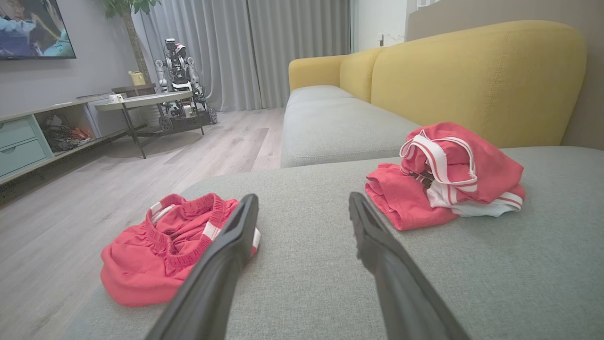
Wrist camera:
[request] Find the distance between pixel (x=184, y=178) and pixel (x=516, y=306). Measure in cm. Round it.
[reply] Approx. 159 centimetres.
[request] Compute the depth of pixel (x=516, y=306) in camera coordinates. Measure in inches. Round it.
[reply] Approx. 8 inches.
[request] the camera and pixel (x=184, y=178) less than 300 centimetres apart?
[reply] Yes.
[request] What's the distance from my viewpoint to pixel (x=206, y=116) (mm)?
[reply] Approx. 2878 millimetres.
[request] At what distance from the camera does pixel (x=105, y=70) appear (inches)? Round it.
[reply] Approx. 98 inches.
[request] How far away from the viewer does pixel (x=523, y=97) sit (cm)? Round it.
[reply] Approx. 62 centimetres.
